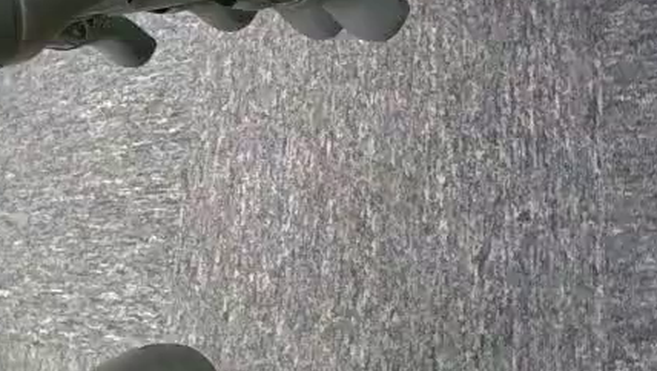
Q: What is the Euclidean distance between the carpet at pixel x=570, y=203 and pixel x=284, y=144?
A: ~0.308 metres
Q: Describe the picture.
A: A flecked grey carpet fills the view, with dark grey robot fingers along the top edge and a rounded grey part at the bottom.
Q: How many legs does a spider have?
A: A spider has eight legs.
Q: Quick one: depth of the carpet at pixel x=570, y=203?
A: ~0.591 metres
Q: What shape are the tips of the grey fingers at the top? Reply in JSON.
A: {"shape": "rounded"}
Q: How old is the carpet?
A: The photo can't show how old the carpet is.
